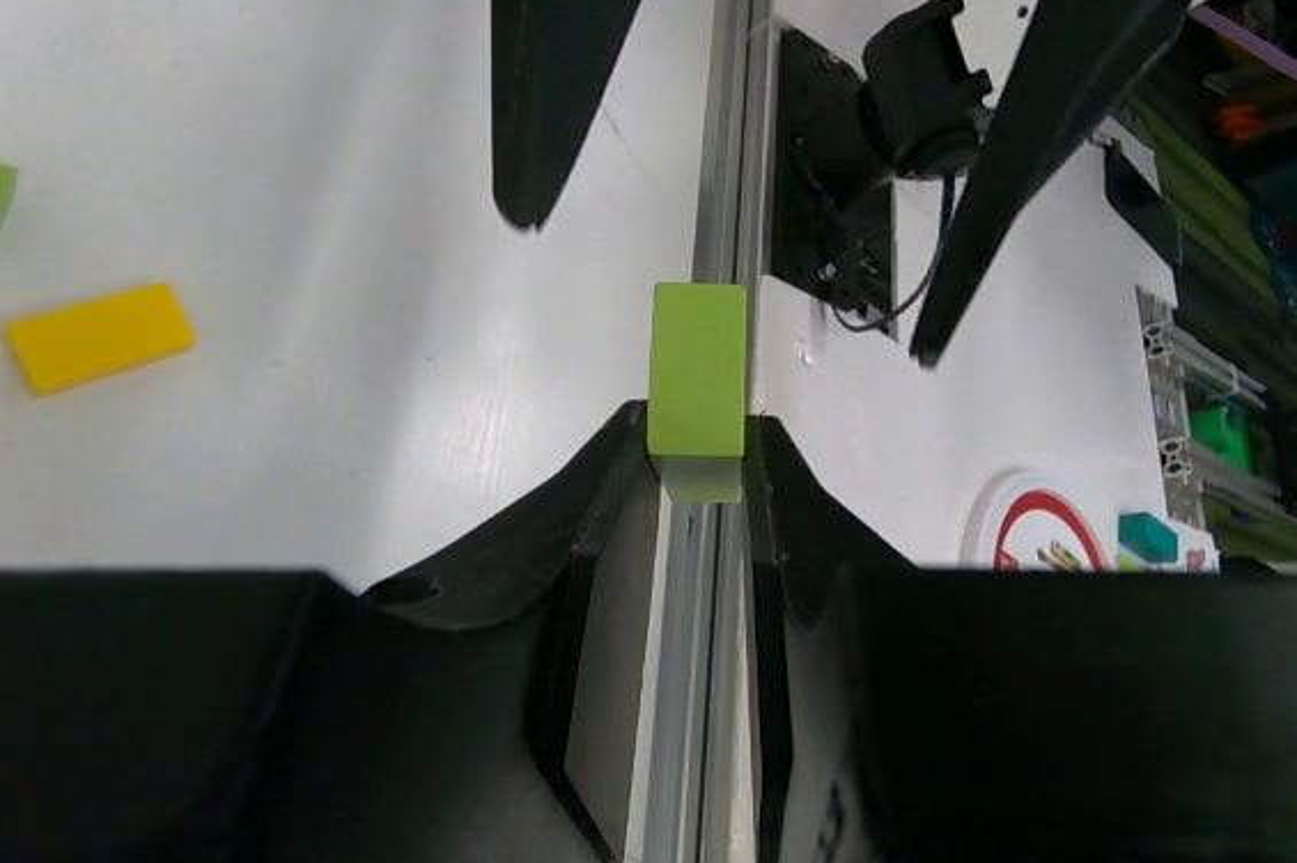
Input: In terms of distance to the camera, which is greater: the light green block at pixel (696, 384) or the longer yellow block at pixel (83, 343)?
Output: the longer yellow block
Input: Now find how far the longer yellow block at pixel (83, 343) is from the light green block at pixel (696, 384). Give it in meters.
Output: about 0.276 meters
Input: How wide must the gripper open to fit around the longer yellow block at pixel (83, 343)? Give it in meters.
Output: about 0.026 meters
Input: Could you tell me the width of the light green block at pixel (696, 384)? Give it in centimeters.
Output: about 1.3 centimeters
